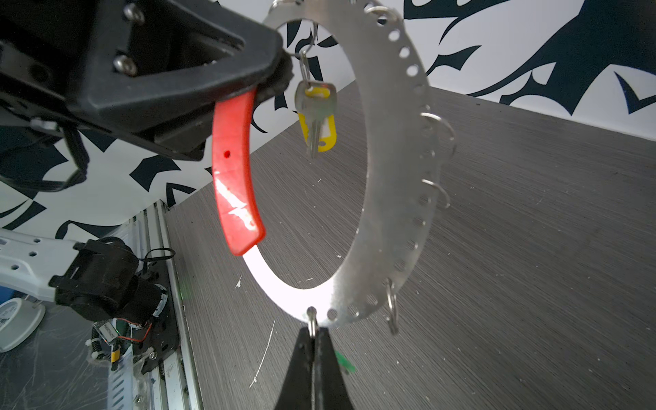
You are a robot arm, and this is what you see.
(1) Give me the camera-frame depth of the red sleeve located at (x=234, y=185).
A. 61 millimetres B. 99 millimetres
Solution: B
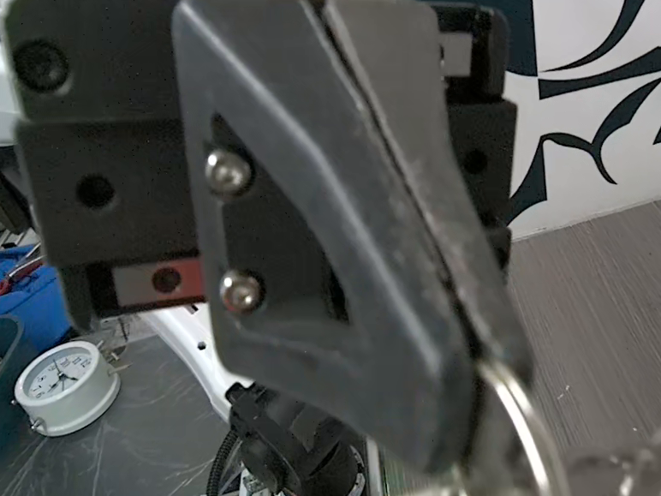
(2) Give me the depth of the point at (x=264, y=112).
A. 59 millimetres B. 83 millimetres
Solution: B
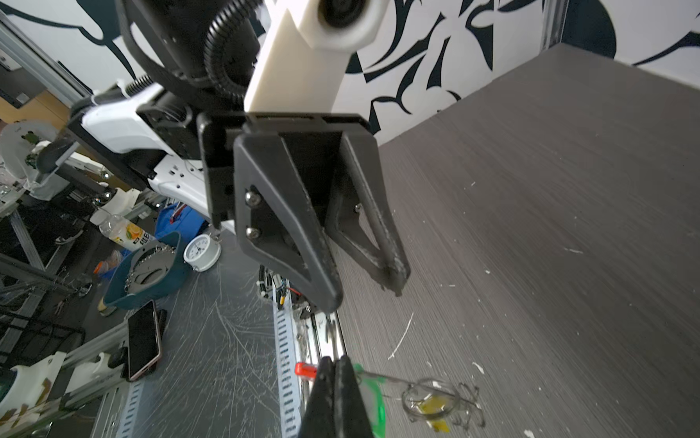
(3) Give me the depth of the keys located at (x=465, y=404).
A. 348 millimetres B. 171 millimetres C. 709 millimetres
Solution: A
